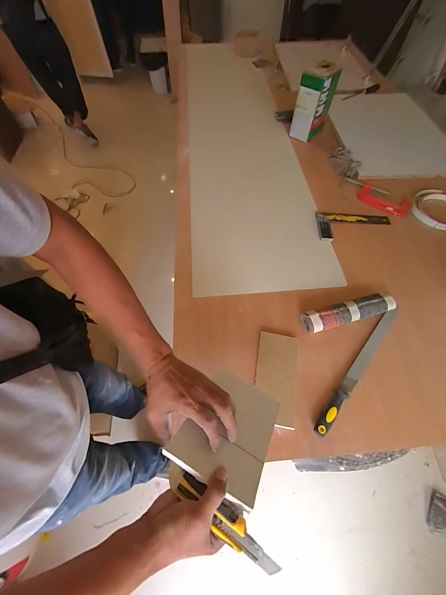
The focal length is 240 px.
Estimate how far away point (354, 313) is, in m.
0.63
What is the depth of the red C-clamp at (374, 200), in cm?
90.7
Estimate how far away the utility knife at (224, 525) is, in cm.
31.9
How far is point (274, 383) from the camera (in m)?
0.58
